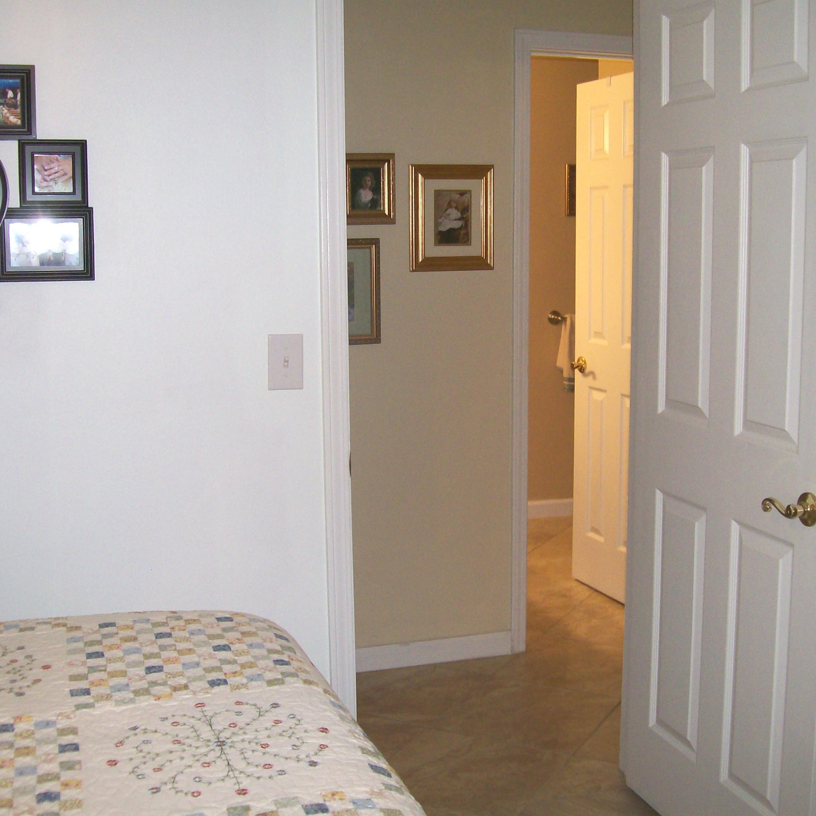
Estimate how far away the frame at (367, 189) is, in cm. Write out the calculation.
Endpoints: (370, 153), (370, 224)
True span ≈ 22.4 cm
Span in the image = 224 − 153 = 71 px
Focal length ≈ 1130 px
Distance = focal length × true span ÷ span in the image = 1130 × 22.4 ÷ 71 = 356.5 cm
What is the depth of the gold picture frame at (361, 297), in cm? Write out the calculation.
Endpoints: (363, 238), (364, 344)
True span ≈ 33.4 cm
Span in the image = √((364 − 363)² + (344 − 238)²) = 106 px
Distance = focal length × true span ÷ span in the image = 1130 × 33.4 ÷ 106 = 356.1 cm
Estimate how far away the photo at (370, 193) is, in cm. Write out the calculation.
Endpoints: (370, 153), (370, 224)
True span ≈ 22.4 cm
Span in the image = 224 − 153 = 71 px
Distance = focal length × true span ÷ span in the image = 1130 × 22.4 ÷ 71 = 356.5 cm
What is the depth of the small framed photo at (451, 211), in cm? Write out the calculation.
Endpoints: (451, 164), (451, 270)
True span ≈ 34.4 cm
Span in the image = 270 − 164 = 106 px
Distance = focal length × true span ÷ span in the image = 1130 × 34.4 ÷ 106 = 366.7 cm
